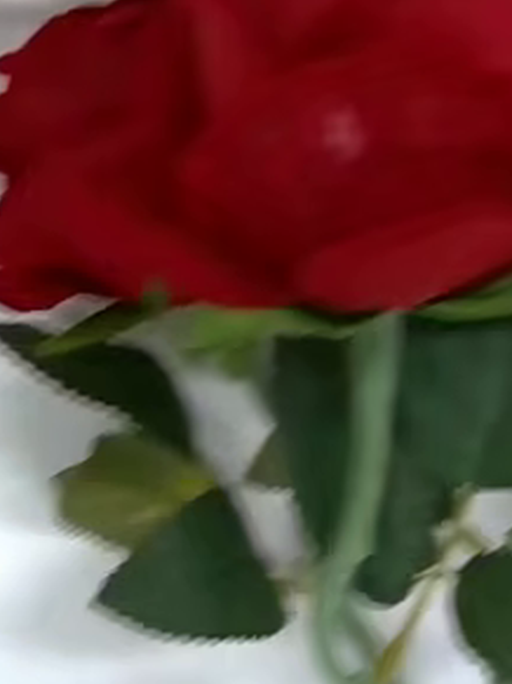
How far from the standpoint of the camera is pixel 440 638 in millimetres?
252

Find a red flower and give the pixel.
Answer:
(334, 69)

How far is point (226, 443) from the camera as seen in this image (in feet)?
0.77

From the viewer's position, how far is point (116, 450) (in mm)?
208

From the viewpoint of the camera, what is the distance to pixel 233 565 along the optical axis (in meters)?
0.20

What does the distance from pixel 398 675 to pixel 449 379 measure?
10.7 cm

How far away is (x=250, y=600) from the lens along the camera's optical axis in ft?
0.65

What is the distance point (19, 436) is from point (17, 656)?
0.188 ft

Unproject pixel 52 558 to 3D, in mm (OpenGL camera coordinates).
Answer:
(-51, -55, -230)

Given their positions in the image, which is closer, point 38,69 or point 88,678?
point 38,69

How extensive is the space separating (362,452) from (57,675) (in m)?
0.11

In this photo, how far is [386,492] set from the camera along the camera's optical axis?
183 millimetres

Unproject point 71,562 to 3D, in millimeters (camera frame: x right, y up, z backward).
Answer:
(-47, -56, -231)

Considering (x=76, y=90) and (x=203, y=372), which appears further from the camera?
(x=203, y=372)

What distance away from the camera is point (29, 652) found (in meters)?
0.23

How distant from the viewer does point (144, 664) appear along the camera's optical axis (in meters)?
0.24
